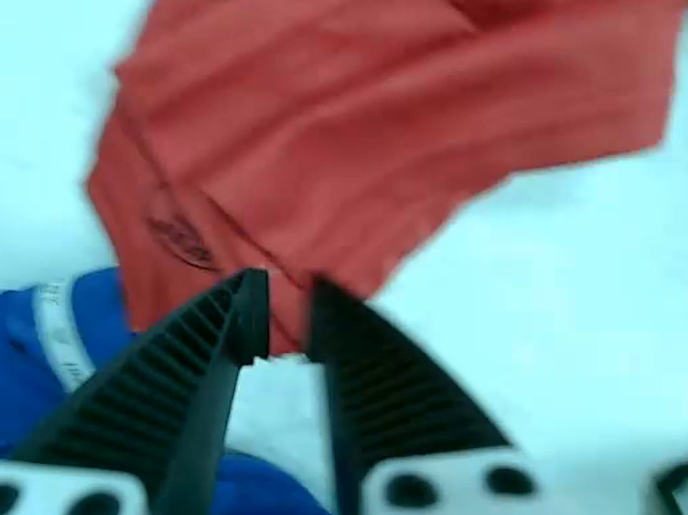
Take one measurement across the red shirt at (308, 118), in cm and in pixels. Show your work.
Real size ≈ 14.7 cm
Edges: (107, 118), (665, 118)
Size in the image = 665 - 107 = 558 px
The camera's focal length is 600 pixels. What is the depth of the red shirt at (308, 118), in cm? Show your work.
Distance = focal length * real size / size in the image = 600 * 14.7 / 558 = 15.8 cm
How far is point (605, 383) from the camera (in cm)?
22.4
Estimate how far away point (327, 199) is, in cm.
17.5
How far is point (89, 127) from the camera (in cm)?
18.9
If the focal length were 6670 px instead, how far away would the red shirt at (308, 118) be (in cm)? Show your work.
Distance = focal length * real size / size in the image = 6670 * 14.7 / 558 = 175.7 cm
